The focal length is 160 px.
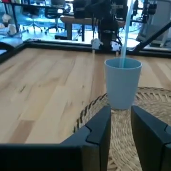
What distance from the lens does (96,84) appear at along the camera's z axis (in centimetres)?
47.4

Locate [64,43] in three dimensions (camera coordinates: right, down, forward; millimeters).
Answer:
(-103, -208, 801)

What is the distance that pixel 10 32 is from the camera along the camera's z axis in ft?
14.105

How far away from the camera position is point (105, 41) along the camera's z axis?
721 mm

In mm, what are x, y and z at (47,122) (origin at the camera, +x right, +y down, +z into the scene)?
(-75, 75, 330)

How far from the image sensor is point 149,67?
60.2 cm

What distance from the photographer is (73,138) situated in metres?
0.064

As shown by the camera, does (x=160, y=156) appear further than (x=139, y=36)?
No

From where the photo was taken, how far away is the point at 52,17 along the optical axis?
13.815ft

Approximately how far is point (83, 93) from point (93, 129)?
1.161 feet

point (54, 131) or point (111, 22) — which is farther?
point (111, 22)

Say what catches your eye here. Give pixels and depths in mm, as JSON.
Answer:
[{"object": "cup", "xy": [122, 82], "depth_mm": 316}]

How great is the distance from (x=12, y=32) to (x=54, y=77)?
4.407 m

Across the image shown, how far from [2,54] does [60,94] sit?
34.7 centimetres

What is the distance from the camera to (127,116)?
1.106 ft

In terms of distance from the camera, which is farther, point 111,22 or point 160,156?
point 111,22

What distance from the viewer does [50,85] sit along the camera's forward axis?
0.464 meters

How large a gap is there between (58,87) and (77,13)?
276 mm
